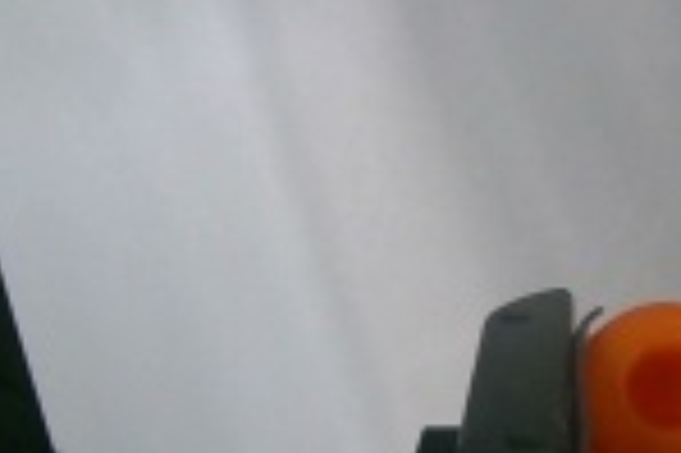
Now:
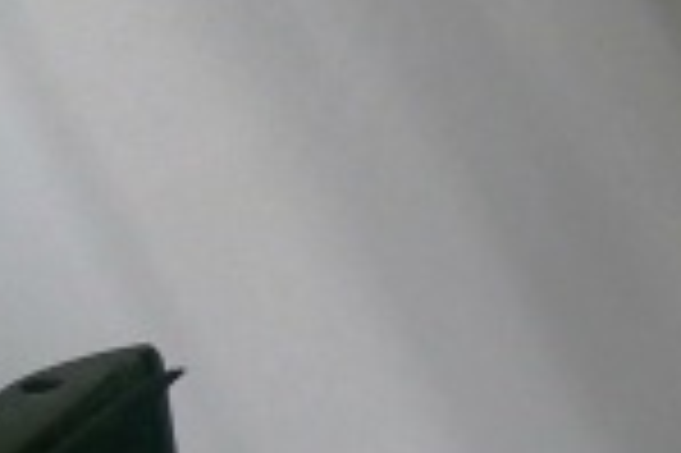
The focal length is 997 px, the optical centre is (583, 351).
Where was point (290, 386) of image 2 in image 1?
out of view
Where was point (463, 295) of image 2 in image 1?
out of view
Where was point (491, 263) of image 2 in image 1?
out of view
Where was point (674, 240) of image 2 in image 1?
out of view
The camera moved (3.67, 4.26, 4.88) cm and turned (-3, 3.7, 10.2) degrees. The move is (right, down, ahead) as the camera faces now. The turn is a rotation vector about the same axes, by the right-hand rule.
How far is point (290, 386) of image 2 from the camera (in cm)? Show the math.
Same point in image 1: out of view, so can't triangulate
Depth by eye ≈ 25.5 cm
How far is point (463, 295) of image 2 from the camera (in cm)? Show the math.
Same point in image 1: out of view, so can't triangulate
Depth by eye ≈ 25.8 cm
